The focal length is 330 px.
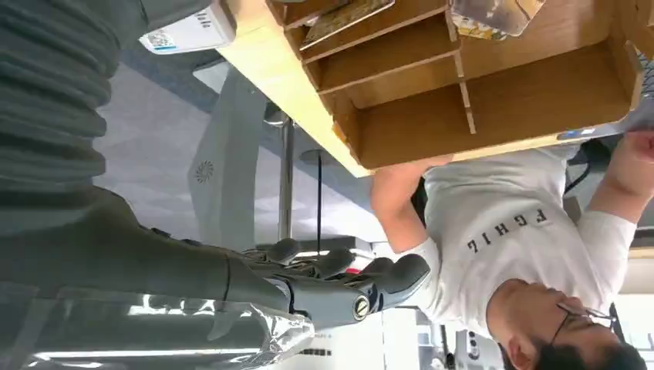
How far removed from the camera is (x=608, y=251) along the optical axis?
735 millimetres

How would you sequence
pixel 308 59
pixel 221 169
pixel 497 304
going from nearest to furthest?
pixel 308 59, pixel 497 304, pixel 221 169

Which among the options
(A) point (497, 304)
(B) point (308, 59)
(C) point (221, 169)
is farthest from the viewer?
(C) point (221, 169)

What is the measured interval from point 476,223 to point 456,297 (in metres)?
0.184

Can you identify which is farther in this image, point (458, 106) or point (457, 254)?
point (457, 254)

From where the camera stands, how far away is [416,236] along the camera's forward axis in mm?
761

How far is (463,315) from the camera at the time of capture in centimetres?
78.6

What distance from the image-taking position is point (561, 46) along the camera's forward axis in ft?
0.765

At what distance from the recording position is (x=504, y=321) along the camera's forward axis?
694mm

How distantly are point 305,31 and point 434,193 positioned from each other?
2.486ft

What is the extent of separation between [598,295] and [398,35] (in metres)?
0.805

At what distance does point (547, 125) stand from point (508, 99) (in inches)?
1.32

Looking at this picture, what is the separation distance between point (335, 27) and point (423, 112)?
13.2 cm

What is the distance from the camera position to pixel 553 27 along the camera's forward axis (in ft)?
0.737

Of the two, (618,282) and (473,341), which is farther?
(473,341)

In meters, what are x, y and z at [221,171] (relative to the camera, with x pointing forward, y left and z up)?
(1.239, 0.393, 0.059)

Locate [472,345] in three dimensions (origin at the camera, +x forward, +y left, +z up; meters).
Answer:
(1.562, -0.683, -0.747)

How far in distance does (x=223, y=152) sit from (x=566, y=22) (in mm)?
1181

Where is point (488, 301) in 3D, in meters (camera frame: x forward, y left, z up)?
(0.753, -0.366, -0.260)

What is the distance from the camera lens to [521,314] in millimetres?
668

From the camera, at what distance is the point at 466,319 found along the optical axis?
2.558 feet

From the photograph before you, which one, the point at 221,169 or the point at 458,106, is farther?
the point at 221,169

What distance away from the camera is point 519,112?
0.785 ft
